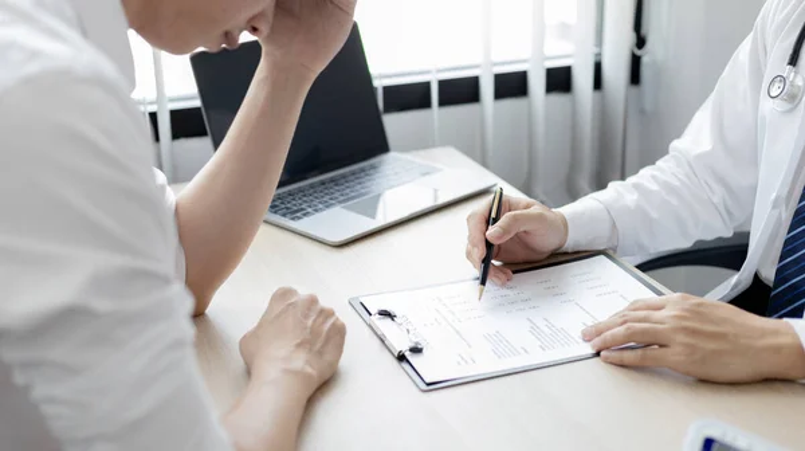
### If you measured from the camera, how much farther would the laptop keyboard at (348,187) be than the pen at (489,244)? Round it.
26 cm

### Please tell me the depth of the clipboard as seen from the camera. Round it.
124 cm

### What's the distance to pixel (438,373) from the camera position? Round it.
124 cm

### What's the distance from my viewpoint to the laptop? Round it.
174 cm

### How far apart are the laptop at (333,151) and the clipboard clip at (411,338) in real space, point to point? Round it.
50 cm

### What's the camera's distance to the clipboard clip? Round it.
130 cm

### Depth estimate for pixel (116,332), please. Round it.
92 cm

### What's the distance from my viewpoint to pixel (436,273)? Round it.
145 cm

